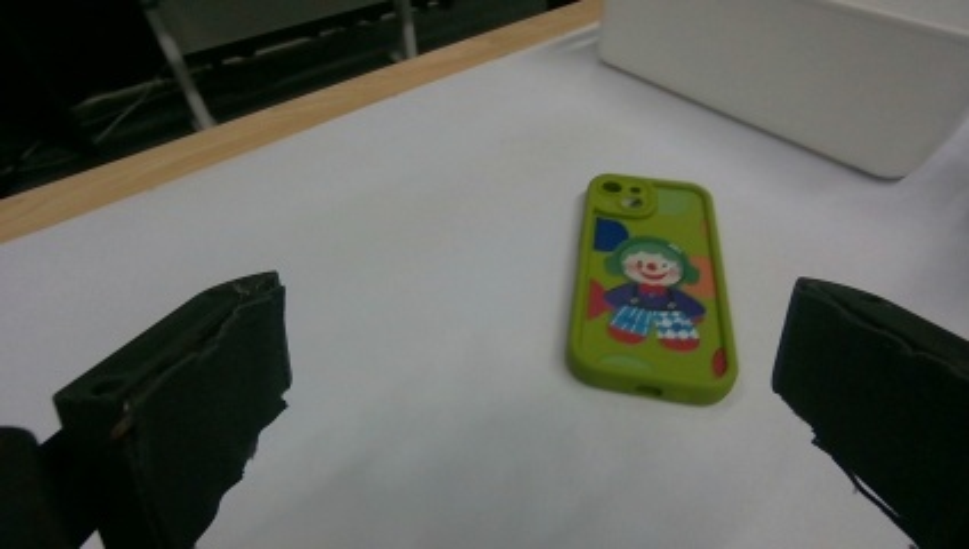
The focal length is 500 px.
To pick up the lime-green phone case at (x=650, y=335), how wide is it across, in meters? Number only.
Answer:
0.073
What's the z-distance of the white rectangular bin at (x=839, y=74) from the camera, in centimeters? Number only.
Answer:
30.7
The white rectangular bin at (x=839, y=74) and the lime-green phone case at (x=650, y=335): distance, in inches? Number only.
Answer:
8.7
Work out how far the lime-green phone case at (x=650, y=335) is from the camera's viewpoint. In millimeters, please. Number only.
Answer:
234
